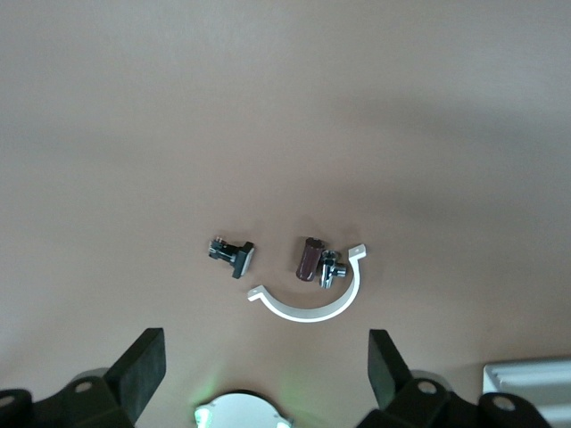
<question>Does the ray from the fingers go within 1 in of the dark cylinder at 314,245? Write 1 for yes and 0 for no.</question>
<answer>0</answer>
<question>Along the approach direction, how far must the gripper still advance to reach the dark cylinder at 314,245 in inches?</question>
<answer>approx. 13.4 in</answer>
